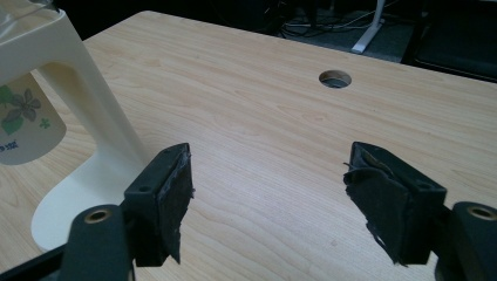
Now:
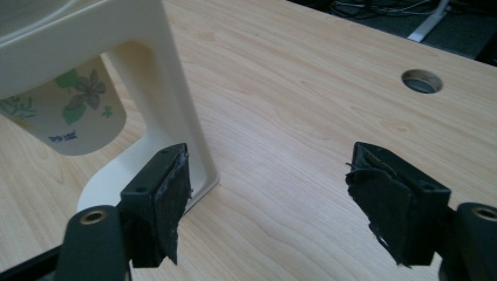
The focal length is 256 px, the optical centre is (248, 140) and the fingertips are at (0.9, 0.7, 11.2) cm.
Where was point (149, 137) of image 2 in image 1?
[99, 154]
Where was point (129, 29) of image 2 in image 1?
[50, 53]
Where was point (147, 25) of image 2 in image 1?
[65, 49]
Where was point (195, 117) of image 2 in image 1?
[130, 129]
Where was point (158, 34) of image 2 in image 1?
[77, 55]
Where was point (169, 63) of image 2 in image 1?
[92, 78]
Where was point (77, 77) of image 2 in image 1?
[12, 95]
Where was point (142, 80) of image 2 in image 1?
[75, 97]
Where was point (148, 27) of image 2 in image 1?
[66, 51]
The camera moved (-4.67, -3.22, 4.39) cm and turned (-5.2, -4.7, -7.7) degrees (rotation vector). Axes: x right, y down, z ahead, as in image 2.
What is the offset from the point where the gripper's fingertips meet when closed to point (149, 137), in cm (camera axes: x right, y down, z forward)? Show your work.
In image 1: (99, 154)
Lens distortion: small
Without the rotation = (99, 154) rotated by (5.2, 4.7, 7.7) degrees = (127, 113)
Shift in y = 113 − 137 = -24 px
Pixels from centre = 113 − 140 = -27 px
Depth = (focal length × move down − pixels from centre × move ahead) ÷ shift = (256 × (-3.22) − (-27) × 4.39) ÷ (-24) = (-824.32 − (-118.53)) ÷ (-24) = -705.79 ÷ (-24) = 29.4 cm
Right of the camera = (x − centre x) × depth ÷ focal length = (149 − 248) × 29.4 ÷ 256 = -11.4 cm
Down from the camera = (y − centre y) × depth ÷ focal length = (137 − 140) × 29.4 ÷ 256 = -0.3 cm
Offset = (right, down, depth) − fingertips = (-11.4, -0.3, 29.4) − (0.9, 0.7, 11.2) = (-12.3, -1.0, 18.2) cm
Would closing now pinch that exact spot? no
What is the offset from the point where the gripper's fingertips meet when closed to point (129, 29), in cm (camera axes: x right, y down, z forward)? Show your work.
In image 1: (50, 53)
Lens distortion: small
Without the rotation = (50, 53) rotated by (5.2, 4.7, 7.7) degrees = (89, 8)
Shift in x = 89 − 129 = -40 px
Pixels from centre = 89 − 248 = -159 px
Depth = (focal length × move right − pixels from centre × move ahead) ÷ shift = (256 × (-4.67) − (-159) × 4.39) ÷ (-40) = (-1195.52 − (-698.01)) ÷ (-40) = -497.51 ÷ (-40) = 12.4 cm
Right of the camera = (x − centre x) × depth ÷ focal length = (129 − 248) × 12.4 ÷ 256 = -5.8 cm
Down from the camera = (y − centre y) × depth ÷ focal length = (29 − 140) × 12.4 ÷ 256 = -5.4 cm
Offset = (right, down, depth) − fingertips = (-5.8, -5.4, 12.4) − (0.9, 0.7, 11.2) = (-6.7, -6.1, 1.2) cm
Would closing now pinch that exact spot? no
